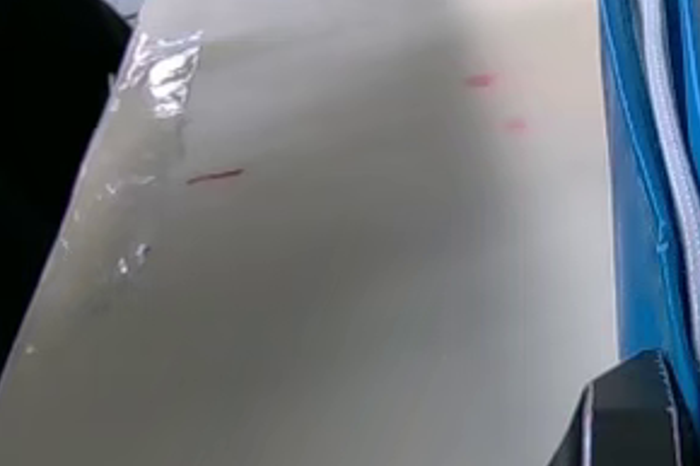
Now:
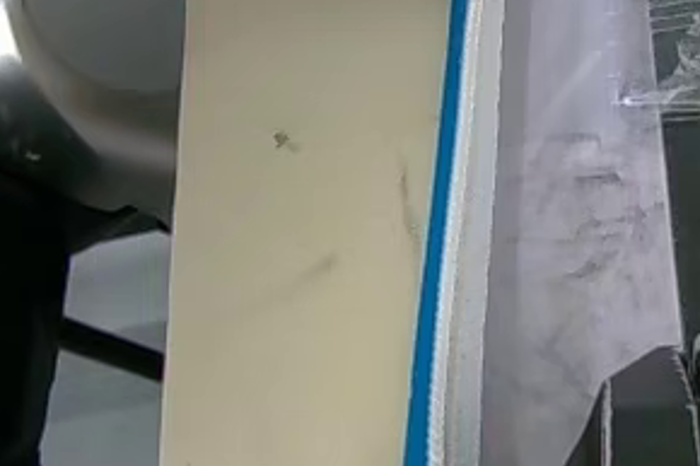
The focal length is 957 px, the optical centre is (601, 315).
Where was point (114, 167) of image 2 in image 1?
out of view
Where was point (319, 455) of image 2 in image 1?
out of view
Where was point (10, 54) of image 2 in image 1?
out of view
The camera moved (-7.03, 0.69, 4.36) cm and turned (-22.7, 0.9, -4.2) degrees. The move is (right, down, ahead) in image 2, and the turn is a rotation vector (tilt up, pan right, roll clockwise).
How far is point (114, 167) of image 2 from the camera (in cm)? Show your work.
Match in image 1: out of view, so can't triangulate
Estimated depth: about 29.2 cm
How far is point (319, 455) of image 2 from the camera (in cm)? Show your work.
Match in image 1: out of view, so can't triangulate
Estimated depth: about 10.9 cm
